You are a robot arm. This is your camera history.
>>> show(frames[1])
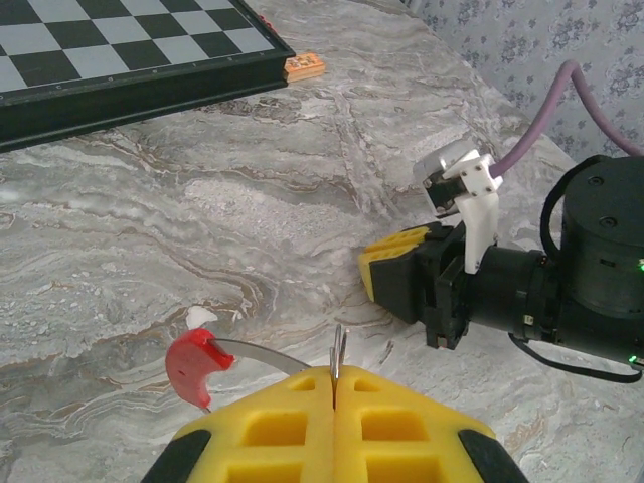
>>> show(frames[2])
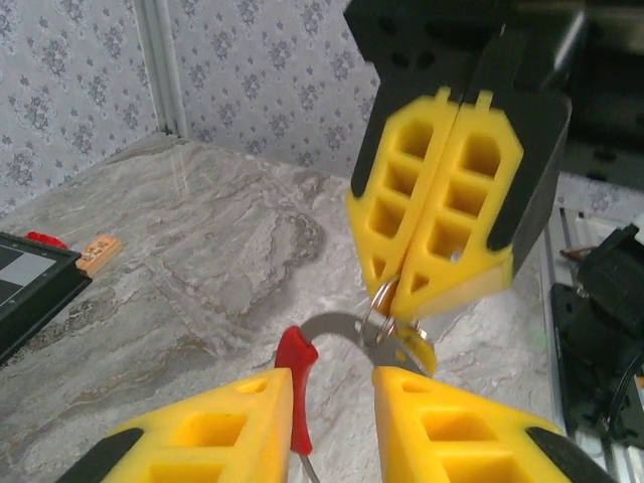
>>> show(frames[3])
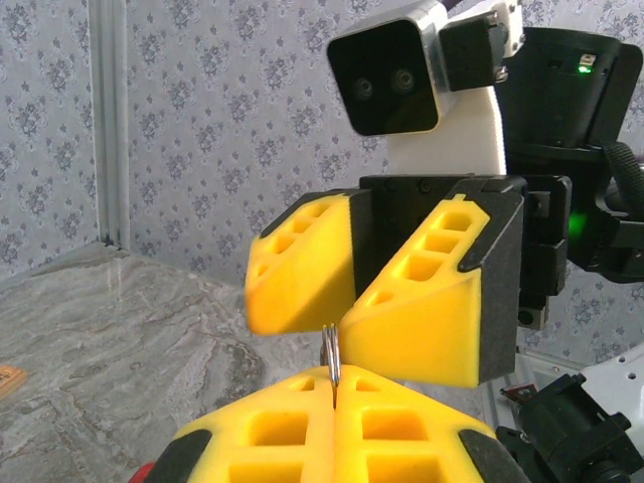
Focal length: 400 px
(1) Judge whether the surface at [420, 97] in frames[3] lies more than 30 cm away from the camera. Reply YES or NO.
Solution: NO.
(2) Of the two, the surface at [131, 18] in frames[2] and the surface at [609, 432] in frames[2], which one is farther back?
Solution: The surface at [131, 18] in frames[2] is the farther one.
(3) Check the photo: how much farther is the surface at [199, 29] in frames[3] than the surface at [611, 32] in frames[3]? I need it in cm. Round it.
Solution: That's about 13 cm.
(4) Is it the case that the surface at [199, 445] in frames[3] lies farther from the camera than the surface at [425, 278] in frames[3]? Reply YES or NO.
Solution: NO.
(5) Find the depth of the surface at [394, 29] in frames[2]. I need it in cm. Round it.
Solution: The camera is 12 cm from the surface at [394, 29] in frames[2].
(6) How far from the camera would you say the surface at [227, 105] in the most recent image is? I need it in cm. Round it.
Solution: The camera is 68 cm from the surface at [227, 105] in the most recent image.
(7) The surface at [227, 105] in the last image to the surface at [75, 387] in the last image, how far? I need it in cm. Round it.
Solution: It's about 48 cm.
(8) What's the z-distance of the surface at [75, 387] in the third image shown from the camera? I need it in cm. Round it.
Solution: Approximately 44 cm.
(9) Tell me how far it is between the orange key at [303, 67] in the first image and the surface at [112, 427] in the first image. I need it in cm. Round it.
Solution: I'd say 42 cm.
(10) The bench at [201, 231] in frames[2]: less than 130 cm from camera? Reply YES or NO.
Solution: YES.
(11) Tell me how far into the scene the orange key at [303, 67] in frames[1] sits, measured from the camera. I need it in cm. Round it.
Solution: I'd estimate 48 cm.
